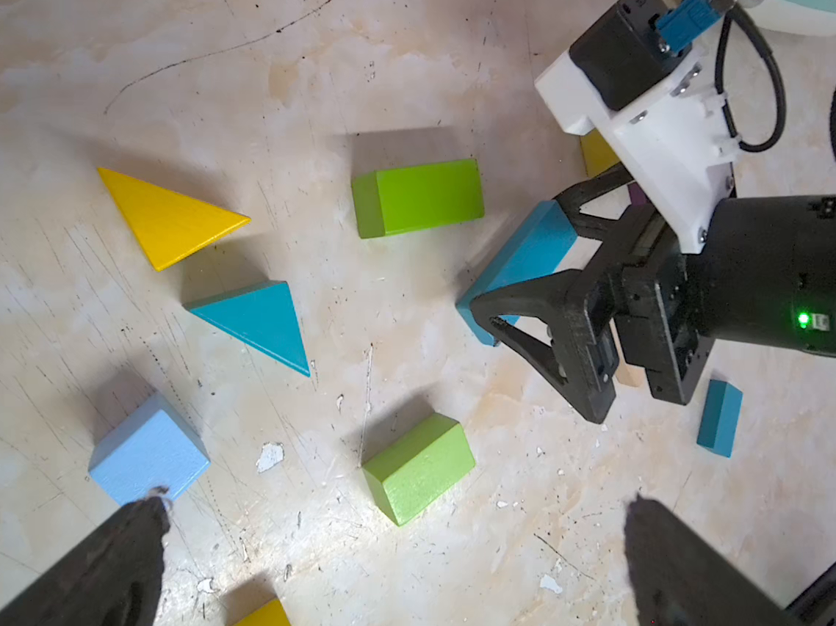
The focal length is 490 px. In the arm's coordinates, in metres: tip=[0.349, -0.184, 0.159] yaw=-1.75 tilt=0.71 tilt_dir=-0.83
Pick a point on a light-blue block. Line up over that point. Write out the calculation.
Light-blue block: at (147, 456)
Going straight down, the gripper lands at: (235, 396)
Error right in the picture ≈ -0.037 m
Error up in the picture ≈ -0.012 m
Picture right, in the arm's axes = (cos(yaw), sin(yaw)) = (cos(-1.75), sin(-1.75)) = (-0.178, -0.984)
Picture up, in the arm's axes = (-sin(yaw), cos(yaw)) = (0.984, -0.178)
Move = error right × picture right + error up × picture up = -0.037 × (-0.178, -0.984) + (-0.012) × (0.984, -0.178) = (-0.005, 0.039) m
Target = tip + move = (0.349, -0.184) + (-0.005, 0.039) = (0.344, -0.145) m
Distance to move = √((-0.005)² + 0.039²) = 0.039 m
Lined up already (within 0.02 m)? 0.039 ≥ 0.02, so no
